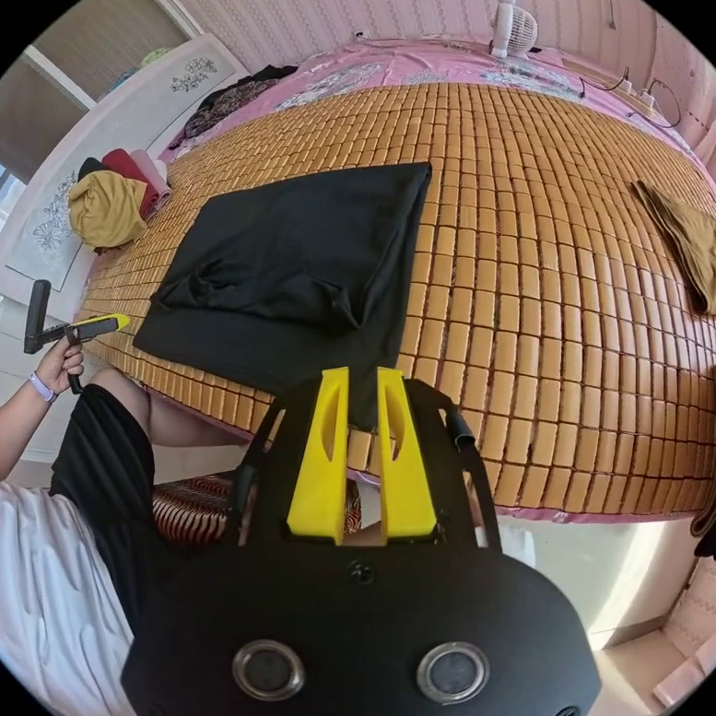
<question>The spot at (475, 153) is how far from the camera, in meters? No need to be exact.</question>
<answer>It's roughly 0.32m from the lens.</answer>
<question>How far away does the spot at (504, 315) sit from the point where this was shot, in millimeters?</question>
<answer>242mm, roughly.</answer>
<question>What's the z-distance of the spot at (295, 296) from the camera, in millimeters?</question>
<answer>Its depth is about 312mm.</answer>
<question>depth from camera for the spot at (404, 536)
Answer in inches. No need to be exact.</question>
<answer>2in or so.</answer>
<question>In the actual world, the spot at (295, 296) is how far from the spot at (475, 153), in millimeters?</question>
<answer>Around 372mm, point to point.</answer>
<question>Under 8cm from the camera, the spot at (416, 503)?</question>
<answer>yes</answer>
